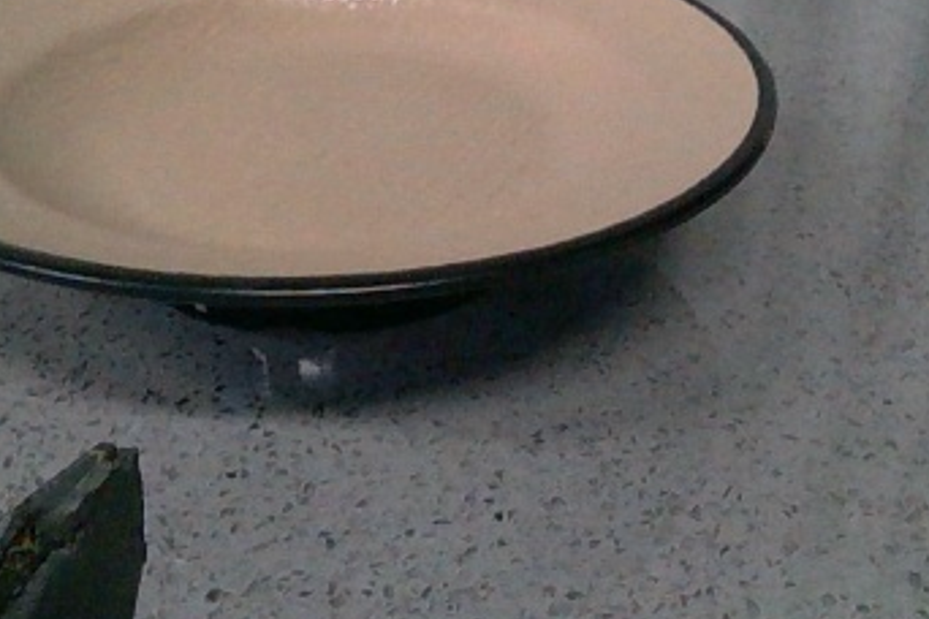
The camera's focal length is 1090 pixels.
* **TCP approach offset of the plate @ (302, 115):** 21.2 cm
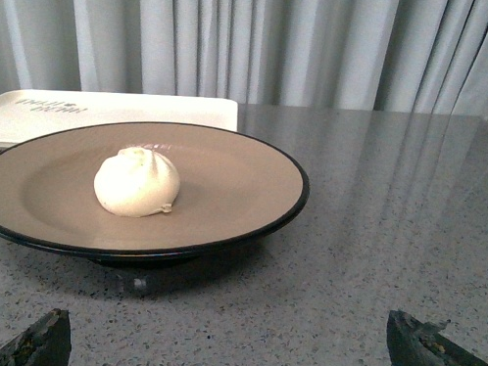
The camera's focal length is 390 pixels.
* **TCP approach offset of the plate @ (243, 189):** 18.9 cm
